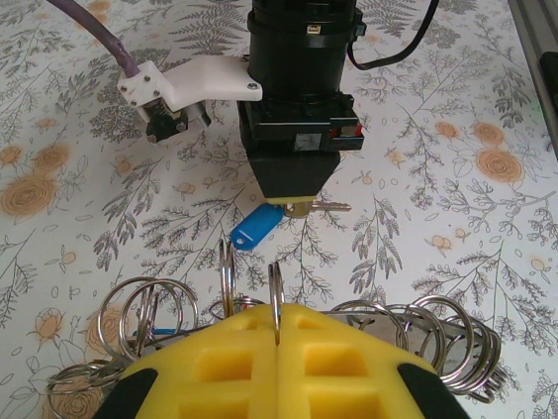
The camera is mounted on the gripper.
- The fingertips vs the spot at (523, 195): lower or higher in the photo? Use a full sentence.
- In the photo, the fingertips appear lower than the spot at (523, 195).
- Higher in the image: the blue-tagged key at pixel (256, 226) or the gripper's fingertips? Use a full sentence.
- The blue-tagged key at pixel (256, 226) is higher in the image.
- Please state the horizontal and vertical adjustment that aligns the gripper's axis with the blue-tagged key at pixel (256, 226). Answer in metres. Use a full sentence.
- Move the gripper 0.012 m to the left and 0.080 m down.
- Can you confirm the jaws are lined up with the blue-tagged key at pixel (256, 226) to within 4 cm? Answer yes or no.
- No
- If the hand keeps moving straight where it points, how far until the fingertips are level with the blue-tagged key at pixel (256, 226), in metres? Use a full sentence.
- The approach-axis offset between the TCP and the blue-tagged key at pixel (256, 226) is 0.170 m.
